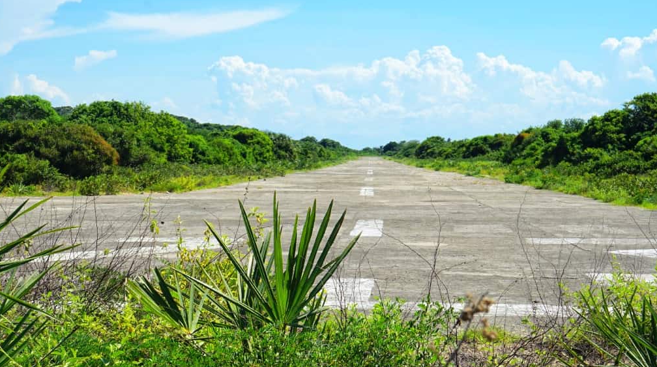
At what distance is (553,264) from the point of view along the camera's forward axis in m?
8.09

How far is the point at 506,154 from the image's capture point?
5917cm

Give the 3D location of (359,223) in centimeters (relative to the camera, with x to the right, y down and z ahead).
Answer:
(65, 83, 1339)

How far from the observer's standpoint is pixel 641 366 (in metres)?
2.53

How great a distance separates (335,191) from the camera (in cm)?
2436

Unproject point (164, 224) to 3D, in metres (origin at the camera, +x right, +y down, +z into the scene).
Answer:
(-2.97, 0.74, 11.58)

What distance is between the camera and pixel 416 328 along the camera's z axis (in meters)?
2.47

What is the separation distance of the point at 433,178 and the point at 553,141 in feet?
41.6

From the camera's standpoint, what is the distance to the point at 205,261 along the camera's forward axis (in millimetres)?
4434

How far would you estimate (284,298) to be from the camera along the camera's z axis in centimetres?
259

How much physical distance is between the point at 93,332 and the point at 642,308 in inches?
111

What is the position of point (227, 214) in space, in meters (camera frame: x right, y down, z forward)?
(-2.32, 0.71, 14.76)

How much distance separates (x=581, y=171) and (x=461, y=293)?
28.8 meters

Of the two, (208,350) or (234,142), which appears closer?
(208,350)

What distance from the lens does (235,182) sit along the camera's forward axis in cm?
3226

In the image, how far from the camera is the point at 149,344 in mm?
2344

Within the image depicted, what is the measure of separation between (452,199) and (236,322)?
17.6 metres

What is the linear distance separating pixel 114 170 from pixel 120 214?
44.8 ft

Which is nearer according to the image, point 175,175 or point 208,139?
point 175,175

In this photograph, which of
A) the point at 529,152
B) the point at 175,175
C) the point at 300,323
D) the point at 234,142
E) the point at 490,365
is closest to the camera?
the point at 300,323

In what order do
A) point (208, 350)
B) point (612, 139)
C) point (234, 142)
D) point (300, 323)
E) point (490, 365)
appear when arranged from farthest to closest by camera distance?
point (234, 142) > point (612, 139) > point (490, 365) > point (300, 323) > point (208, 350)

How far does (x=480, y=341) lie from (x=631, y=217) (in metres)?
11.7

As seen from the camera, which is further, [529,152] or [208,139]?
[208,139]
